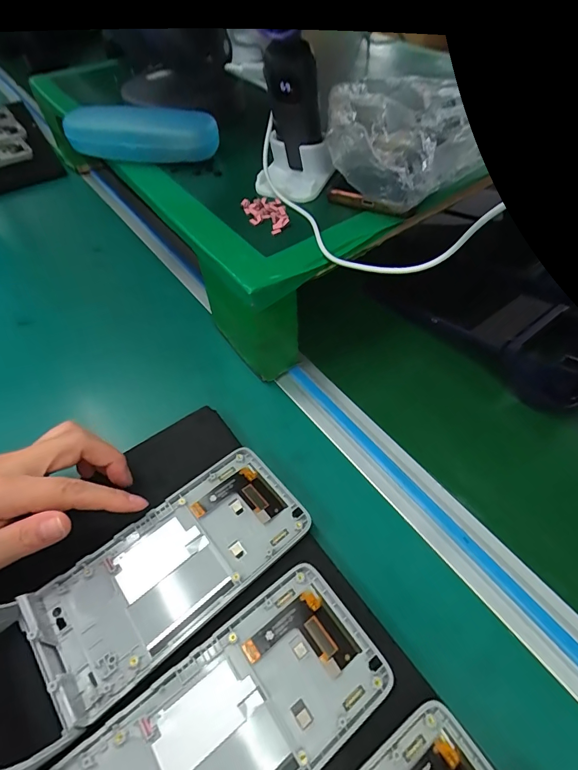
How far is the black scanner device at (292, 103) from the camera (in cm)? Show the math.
Endpoints: (276, 39), (302, 171)
Actual size ≈ 10.9 cm
Apparent size = sqrt((302 - 276)^2 + (171 - 39)^2) = 135 px
Focal length ≈ 400 px
Depth = focal length * actual size / apparent size = 400 * 10.9 / 135 = 32.3 cm
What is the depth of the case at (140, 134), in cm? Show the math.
Endpoints: (64, 131), (219, 138)
Actual size ≈ 16.1 cm
Apparent size = sqrt((219 - 64)^2 + (138 - 131)^2) = 155 px
Depth = focal length * actual size / apparent size = 400 * 16.1 / 155 = 41.5 cm
